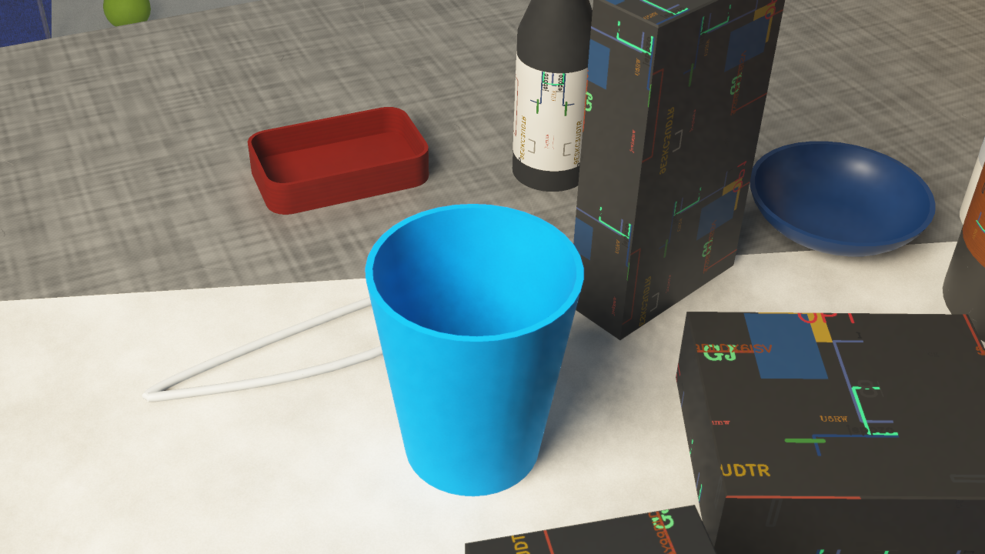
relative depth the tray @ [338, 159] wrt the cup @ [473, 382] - 0.26 m
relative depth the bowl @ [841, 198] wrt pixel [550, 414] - 0.14 m
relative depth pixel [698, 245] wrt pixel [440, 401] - 0.14 m
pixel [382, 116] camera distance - 0.74 m
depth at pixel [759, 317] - 0.55 m
